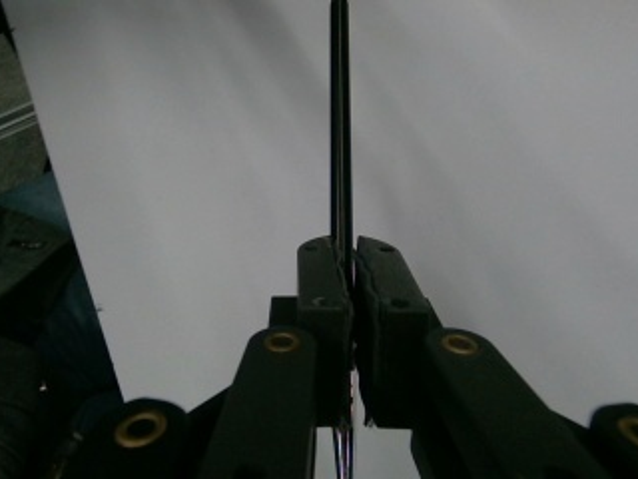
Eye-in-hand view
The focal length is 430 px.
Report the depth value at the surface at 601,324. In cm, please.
16.7 cm
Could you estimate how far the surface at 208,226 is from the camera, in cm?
19.9 cm
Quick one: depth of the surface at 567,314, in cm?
17.0 cm
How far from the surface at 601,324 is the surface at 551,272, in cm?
2.5 cm
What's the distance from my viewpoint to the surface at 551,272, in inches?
6.9 in
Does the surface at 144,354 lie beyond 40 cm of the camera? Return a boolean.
false
